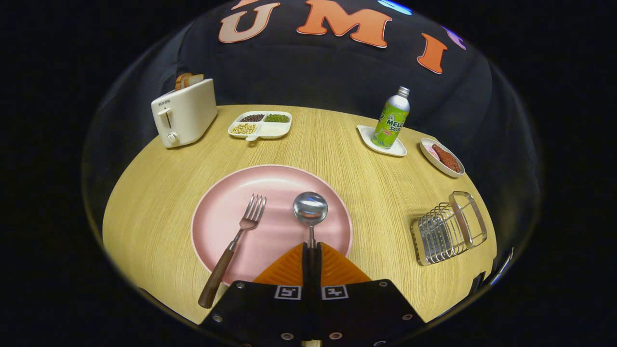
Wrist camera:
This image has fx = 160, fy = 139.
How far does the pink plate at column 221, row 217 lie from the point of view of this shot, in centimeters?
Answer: 18.2
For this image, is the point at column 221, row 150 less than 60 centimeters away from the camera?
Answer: Yes
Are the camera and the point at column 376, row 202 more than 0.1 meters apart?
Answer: Yes
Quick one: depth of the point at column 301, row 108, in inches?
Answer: 20.4
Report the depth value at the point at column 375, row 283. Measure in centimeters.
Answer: 6.5
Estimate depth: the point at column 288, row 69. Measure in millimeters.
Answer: 479
